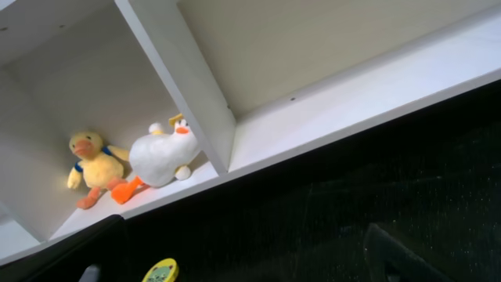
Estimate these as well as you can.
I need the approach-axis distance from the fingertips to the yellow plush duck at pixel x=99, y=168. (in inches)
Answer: 11.5
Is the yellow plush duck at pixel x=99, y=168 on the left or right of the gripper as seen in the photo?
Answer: left
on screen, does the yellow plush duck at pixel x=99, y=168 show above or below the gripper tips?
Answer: above
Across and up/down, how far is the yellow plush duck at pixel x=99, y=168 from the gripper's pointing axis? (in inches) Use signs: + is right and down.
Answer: [-10.4, 6.8]
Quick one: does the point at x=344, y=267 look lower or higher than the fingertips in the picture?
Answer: lower
